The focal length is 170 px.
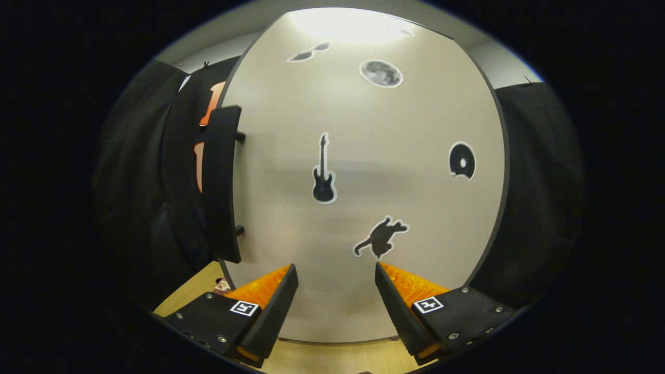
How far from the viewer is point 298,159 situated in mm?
133

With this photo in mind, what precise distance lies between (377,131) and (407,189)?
0.06 meters

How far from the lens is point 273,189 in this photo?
0.450 ft

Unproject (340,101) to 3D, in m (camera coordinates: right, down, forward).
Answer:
(0.006, -0.089, 0.125)

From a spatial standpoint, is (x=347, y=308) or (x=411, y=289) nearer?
(x=411, y=289)

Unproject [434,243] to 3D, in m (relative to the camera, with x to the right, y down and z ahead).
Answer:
(0.106, 0.063, 0.143)

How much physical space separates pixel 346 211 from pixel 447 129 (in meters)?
0.14

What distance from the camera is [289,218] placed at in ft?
0.46

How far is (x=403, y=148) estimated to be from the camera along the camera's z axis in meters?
0.13

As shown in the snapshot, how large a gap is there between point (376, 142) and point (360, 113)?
1.25 inches

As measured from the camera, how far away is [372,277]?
14.9 cm

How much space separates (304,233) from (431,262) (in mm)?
144

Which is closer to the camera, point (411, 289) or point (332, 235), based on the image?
point (411, 289)

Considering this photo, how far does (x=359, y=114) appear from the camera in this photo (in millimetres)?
127

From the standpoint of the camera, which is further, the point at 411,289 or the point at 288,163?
the point at 288,163

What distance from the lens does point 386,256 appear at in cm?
14.5

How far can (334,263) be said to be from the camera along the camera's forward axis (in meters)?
0.15
